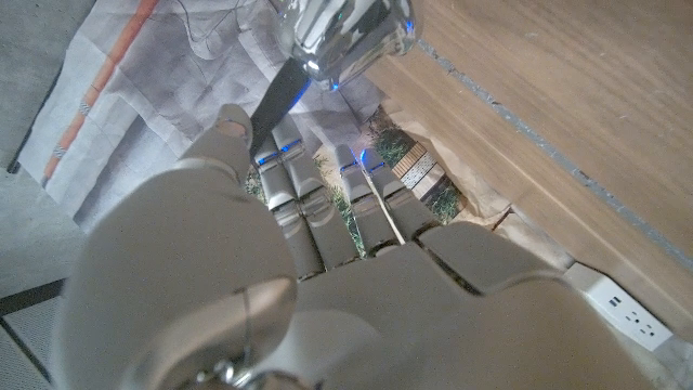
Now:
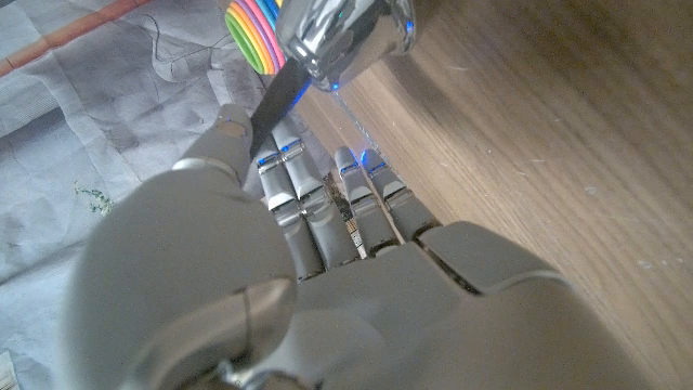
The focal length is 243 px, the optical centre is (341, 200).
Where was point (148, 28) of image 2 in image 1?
[177, 12]
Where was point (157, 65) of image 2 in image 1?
[195, 47]
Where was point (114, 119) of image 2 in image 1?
[179, 112]
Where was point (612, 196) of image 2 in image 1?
out of view
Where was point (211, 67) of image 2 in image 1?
[240, 30]
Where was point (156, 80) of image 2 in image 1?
[199, 62]
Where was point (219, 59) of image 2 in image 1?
[245, 18]
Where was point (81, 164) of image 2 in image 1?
[169, 158]
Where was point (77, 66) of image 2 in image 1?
[138, 73]
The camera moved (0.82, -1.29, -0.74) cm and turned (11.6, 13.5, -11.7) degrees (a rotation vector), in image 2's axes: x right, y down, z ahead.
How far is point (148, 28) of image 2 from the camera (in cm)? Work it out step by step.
Same point in image 1: (177, 12)
Lens distortion: small, but non-square pixels can throw off triangulation
Estimated depth ≈ 61.3 cm
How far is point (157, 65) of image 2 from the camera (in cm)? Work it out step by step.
Same point in image 1: (195, 47)
Lens distortion: small, but non-square pixels can throw off triangulation
Estimated depth ≈ 59.7 cm
